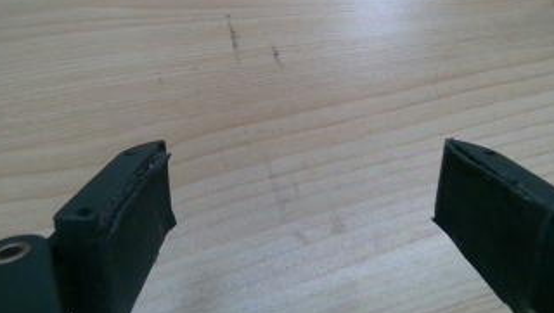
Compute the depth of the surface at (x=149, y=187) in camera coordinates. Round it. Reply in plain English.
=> The camera is separated from the surface at (x=149, y=187) by 3 in.
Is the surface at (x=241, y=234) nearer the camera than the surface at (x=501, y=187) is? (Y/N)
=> N
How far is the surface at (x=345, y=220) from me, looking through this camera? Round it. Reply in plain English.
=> The depth of the surface at (x=345, y=220) is 6 in.
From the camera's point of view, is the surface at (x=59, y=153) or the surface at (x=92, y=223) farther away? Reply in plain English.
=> Measured from the camera, the farther of the surface at (x=92, y=223) and the surface at (x=59, y=153) is the surface at (x=59, y=153).
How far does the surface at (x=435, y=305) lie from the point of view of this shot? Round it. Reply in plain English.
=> In this image, the depth of the surface at (x=435, y=305) is roughly 6 in.
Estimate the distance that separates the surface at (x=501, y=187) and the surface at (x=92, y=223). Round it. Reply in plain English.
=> Measured point to point, the surface at (x=501, y=187) and the surface at (x=92, y=223) are 3 in apart.
